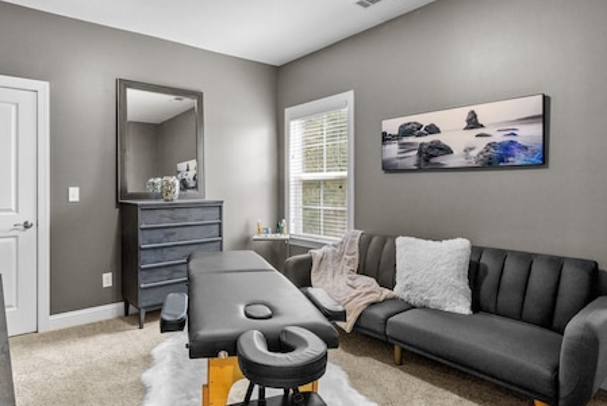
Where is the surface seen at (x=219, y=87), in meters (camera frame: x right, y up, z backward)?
(-0.96, 1.29, -4.32)

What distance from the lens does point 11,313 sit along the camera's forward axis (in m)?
2.99

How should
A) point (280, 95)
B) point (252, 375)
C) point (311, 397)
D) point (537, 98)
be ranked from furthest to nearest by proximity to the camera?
1. point (280, 95)
2. point (537, 98)
3. point (311, 397)
4. point (252, 375)

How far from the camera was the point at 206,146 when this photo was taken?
423 cm

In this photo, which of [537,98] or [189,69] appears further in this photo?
[189,69]

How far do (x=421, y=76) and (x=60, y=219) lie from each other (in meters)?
3.36

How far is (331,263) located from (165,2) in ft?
8.49

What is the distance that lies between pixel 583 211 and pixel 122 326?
3.59m

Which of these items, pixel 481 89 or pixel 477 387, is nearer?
pixel 477 387

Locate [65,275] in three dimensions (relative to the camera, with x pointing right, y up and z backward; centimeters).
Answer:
(-213, -65, -328)

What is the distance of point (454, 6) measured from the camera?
3.21m

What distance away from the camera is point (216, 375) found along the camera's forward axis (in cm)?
145

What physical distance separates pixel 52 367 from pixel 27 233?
1.18 m

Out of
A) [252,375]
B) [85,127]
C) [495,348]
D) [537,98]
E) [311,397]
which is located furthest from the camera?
[85,127]

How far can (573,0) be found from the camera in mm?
2657

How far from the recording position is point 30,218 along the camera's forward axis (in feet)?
10.1

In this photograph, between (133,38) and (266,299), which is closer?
(266,299)

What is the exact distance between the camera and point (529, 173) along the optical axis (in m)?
2.84

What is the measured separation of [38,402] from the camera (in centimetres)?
212

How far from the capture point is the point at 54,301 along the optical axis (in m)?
3.22

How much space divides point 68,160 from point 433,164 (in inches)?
124

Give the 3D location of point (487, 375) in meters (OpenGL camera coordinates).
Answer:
(0.98, -0.94, -2.24)

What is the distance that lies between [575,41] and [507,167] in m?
0.85
